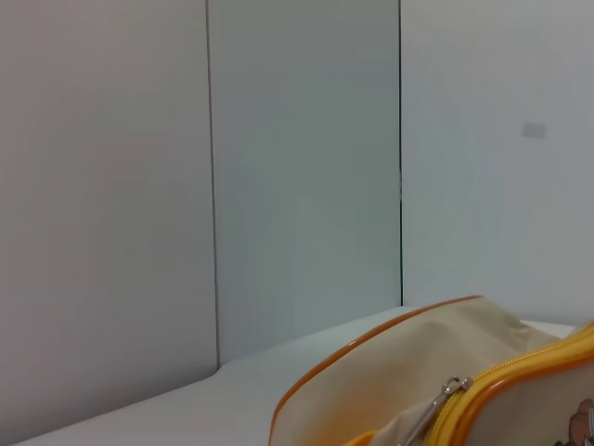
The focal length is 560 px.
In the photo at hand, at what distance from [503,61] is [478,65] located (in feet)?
0.11

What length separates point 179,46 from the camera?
0.56m

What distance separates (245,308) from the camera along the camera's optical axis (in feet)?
2.09

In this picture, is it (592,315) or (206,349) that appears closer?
(206,349)

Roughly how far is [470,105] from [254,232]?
0.38m

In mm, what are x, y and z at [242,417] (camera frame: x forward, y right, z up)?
(487, -41, -165)

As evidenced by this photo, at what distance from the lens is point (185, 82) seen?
564 mm

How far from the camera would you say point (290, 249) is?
0.70m

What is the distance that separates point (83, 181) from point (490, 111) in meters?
0.57

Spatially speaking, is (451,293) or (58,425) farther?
(451,293)

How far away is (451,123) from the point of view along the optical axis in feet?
2.71

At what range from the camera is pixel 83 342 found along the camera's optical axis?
1.588ft

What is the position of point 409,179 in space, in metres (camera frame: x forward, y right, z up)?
(0.876, 0.184, 0.071)

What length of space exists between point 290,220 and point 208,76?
0.656 feet

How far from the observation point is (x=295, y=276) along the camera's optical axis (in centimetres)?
70.5

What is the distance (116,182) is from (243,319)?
219 mm

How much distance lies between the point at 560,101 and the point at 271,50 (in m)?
0.39

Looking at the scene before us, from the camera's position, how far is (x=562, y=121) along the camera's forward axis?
750mm

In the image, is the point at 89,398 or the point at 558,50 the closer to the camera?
the point at 89,398

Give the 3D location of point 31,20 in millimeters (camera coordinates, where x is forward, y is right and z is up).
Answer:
(446, -203, 160)

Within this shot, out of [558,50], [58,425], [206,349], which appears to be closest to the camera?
[58,425]

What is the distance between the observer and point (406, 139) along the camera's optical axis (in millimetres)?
872

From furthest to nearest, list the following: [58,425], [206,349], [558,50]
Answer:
[558,50] → [206,349] → [58,425]
